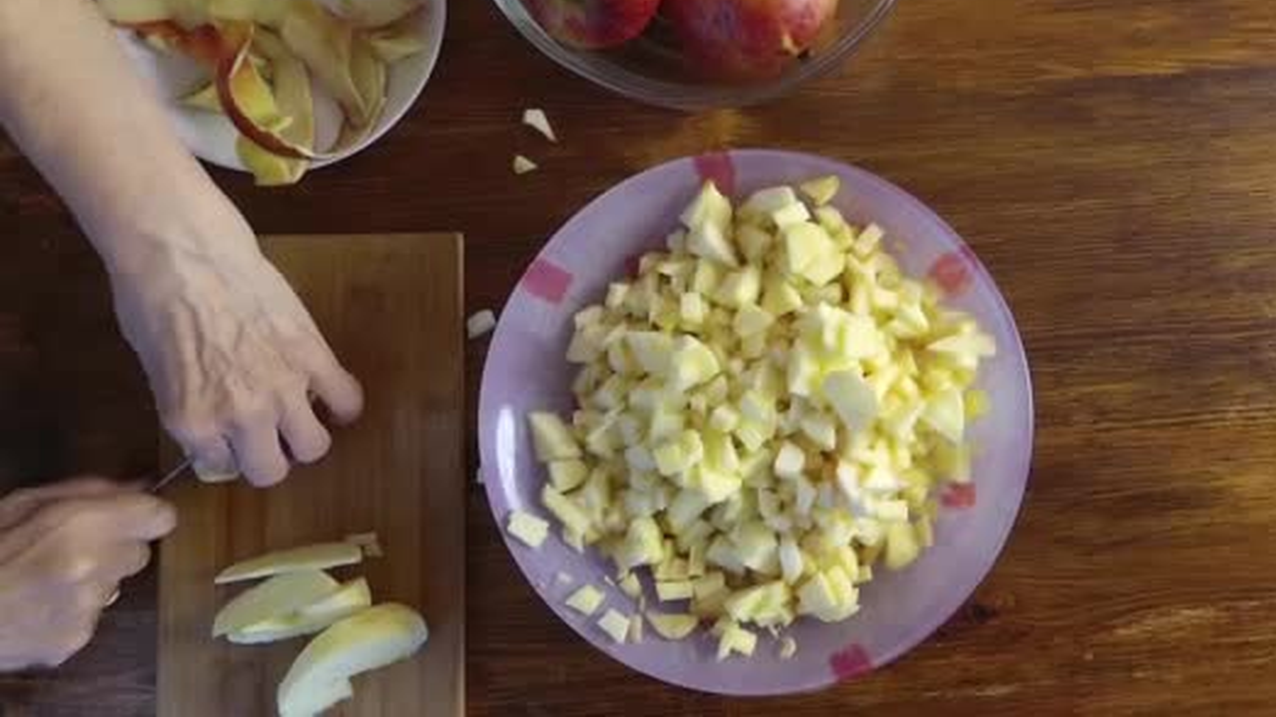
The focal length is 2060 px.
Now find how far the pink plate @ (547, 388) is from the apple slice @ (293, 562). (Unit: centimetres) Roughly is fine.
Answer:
15cm
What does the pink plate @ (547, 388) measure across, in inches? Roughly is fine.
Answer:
11in
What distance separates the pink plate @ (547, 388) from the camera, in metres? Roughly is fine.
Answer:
1.01m
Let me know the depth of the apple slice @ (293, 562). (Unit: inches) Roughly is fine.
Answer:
39in
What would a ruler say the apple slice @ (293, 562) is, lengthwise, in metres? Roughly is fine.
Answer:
0.07m
